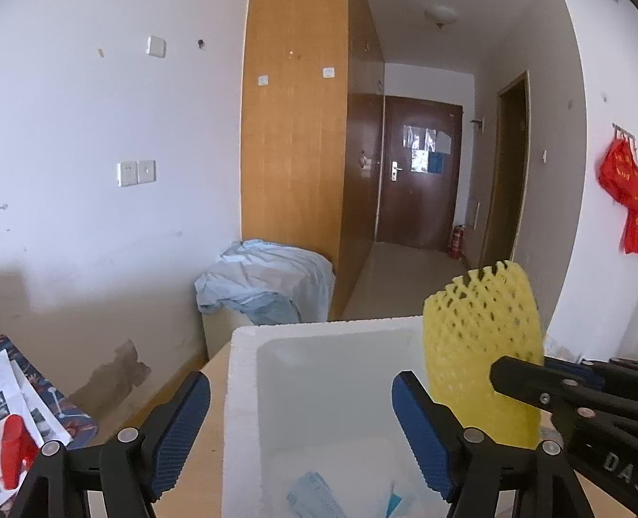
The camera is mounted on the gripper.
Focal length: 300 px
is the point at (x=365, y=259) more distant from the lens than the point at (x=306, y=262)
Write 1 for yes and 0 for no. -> 1
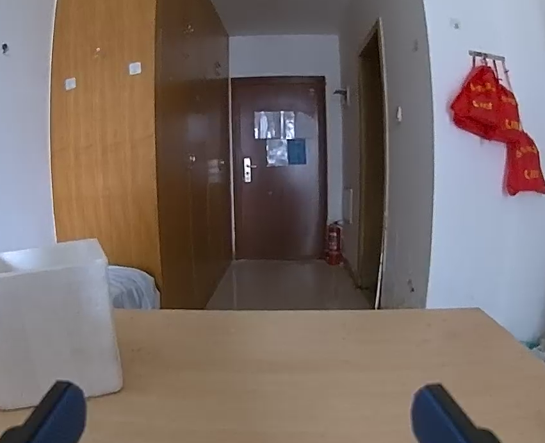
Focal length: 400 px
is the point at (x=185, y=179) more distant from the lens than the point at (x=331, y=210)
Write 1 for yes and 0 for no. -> 0
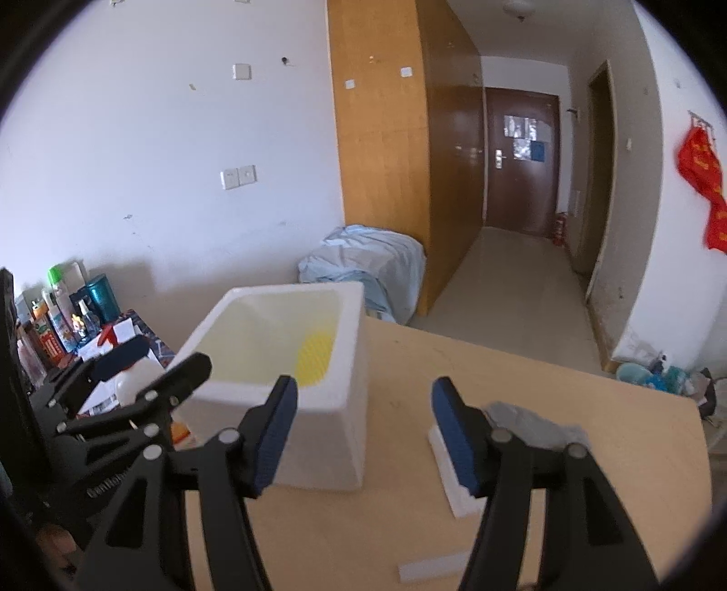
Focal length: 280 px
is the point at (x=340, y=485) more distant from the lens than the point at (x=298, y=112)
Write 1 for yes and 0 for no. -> 0
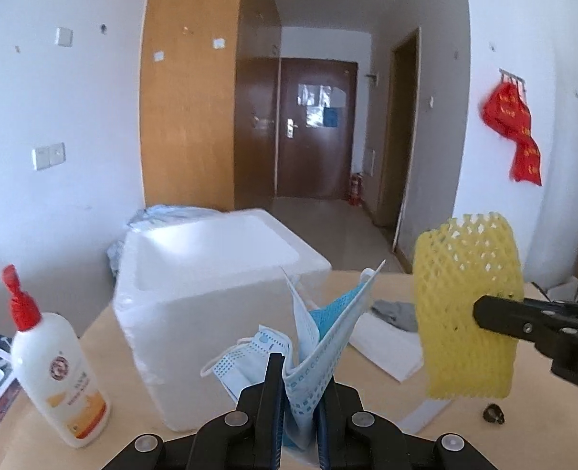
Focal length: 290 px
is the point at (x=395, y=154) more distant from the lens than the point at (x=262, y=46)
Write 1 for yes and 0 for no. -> 1
